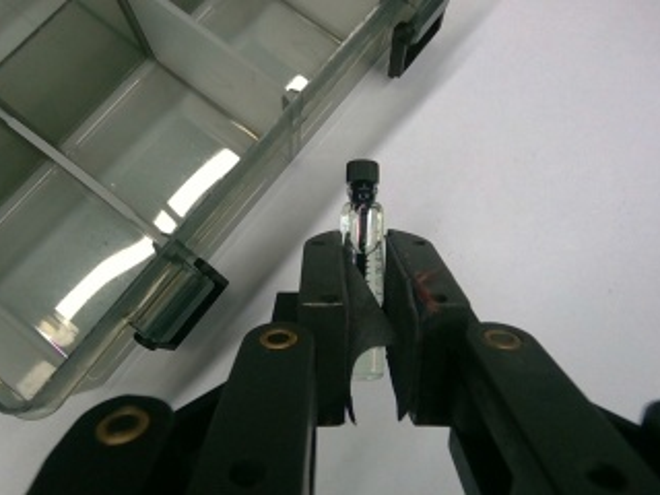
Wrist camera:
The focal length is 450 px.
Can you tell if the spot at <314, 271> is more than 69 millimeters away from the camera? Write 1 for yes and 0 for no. 1
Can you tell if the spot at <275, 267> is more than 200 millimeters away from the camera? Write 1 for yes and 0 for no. 0
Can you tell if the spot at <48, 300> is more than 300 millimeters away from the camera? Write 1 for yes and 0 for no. 0
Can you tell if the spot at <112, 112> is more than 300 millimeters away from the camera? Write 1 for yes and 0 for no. 0
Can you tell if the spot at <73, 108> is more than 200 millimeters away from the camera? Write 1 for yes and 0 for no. 0
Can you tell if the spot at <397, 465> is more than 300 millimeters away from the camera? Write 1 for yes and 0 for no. 0
